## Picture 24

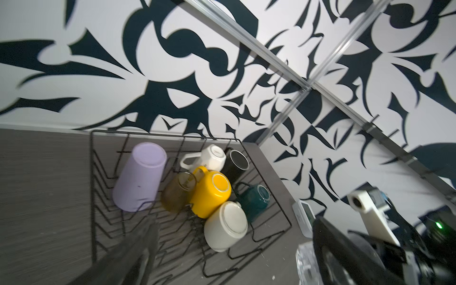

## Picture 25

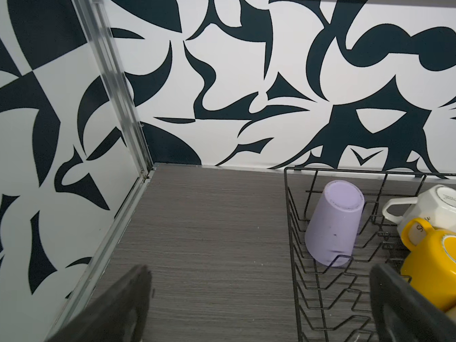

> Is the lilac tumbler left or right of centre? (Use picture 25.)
right
